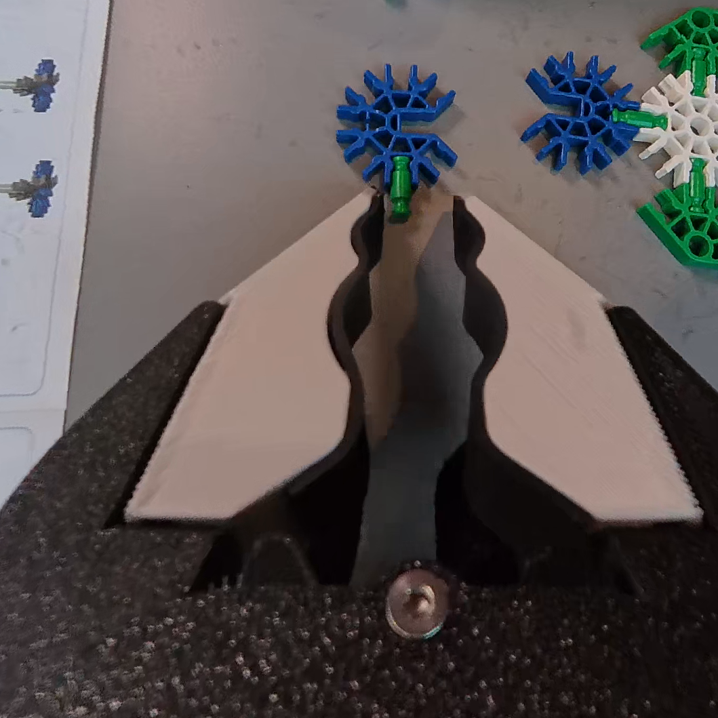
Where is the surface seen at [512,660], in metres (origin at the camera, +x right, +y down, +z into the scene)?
(0.014, 0.026, 0.053)

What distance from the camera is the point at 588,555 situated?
0.06m

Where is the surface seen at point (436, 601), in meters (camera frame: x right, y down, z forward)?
(0.008, 0.023, 0.058)

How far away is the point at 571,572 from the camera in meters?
0.06

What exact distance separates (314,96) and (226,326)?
3.73 inches

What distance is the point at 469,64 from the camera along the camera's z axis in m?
0.15

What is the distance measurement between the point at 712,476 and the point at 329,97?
139mm

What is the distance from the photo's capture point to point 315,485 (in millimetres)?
73

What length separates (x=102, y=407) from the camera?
8.5 centimetres

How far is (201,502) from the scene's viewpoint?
72 mm

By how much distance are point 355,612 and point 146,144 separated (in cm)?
14.4

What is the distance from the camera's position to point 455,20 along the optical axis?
0.15 meters

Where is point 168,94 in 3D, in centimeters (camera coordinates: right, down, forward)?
(-5.5, -7.8, 15.7)

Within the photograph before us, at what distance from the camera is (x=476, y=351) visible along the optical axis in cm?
15.3

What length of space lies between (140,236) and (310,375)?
95 mm

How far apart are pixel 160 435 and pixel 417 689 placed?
0.04m

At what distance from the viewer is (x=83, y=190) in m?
0.16

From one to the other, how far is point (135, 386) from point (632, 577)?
2.74 inches
